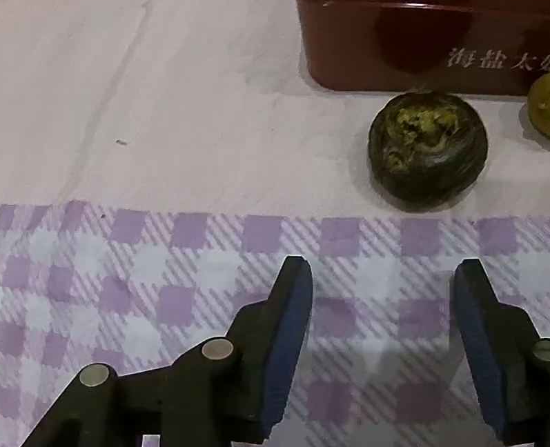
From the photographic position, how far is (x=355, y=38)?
129 mm

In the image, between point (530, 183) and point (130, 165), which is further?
point (130, 165)

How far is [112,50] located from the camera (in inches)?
7.57

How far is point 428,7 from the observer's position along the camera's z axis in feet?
0.361

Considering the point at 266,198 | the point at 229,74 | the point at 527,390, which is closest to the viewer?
the point at 527,390

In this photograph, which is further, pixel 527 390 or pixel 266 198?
pixel 266 198

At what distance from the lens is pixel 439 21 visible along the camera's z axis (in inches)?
4.48

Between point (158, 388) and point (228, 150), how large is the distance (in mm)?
95

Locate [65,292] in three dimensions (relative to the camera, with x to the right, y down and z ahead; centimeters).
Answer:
(-8.0, 2.8, 14.6)

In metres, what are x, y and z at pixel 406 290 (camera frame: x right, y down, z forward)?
(0.039, 0.021, 0.123)

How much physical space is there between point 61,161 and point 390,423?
0.164m

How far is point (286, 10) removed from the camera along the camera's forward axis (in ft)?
0.581

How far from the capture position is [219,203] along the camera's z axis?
0.484 feet

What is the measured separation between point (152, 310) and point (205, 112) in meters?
0.078

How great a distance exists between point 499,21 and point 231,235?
0.368ft

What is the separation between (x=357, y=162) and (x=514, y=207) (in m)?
0.056

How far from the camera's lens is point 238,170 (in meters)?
0.151

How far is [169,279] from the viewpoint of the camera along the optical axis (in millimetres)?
141

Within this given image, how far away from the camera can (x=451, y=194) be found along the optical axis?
12.3 centimetres

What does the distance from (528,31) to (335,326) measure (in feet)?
0.370

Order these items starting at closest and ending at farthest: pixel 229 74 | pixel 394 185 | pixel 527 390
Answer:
pixel 527 390 → pixel 394 185 → pixel 229 74

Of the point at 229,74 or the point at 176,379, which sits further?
the point at 229,74

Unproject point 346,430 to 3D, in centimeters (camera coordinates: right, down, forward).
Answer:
(1.7, 6.1, 11.3)
